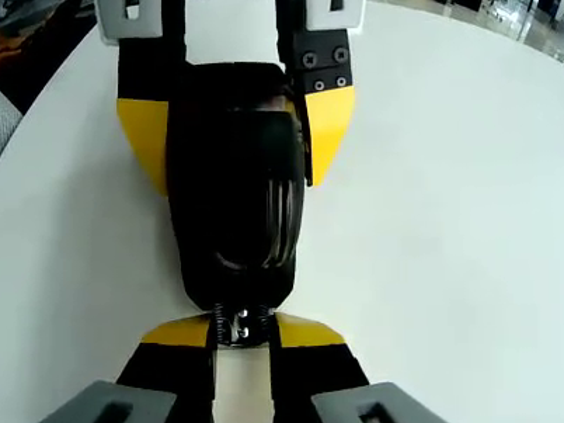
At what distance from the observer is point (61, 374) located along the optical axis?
100 mm

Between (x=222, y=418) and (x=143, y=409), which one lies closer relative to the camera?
(x=143, y=409)

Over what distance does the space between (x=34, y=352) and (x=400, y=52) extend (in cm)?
41.6

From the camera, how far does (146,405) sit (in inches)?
2.07

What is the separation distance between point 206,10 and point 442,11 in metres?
3.878

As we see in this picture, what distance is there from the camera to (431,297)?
5.69 inches

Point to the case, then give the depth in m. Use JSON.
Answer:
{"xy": [237, 183], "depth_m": 0.085}

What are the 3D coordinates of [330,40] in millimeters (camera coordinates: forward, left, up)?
(95, -20, 61)

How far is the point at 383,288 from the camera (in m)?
0.146

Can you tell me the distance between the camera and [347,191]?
0.176m

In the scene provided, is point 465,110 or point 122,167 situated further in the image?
point 465,110

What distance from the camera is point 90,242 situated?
0.460 ft

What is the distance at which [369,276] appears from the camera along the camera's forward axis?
14.9cm

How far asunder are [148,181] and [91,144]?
0.210 feet

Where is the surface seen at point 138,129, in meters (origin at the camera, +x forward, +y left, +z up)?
(0.100, 0.054, 0.030)

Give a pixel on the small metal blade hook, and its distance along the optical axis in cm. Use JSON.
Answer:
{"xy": [244, 322], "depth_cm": 11.6}

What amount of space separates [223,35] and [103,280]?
27.1 centimetres

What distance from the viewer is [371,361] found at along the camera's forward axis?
12.5cm

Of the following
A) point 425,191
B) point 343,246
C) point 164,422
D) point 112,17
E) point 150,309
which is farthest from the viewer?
point 425,191
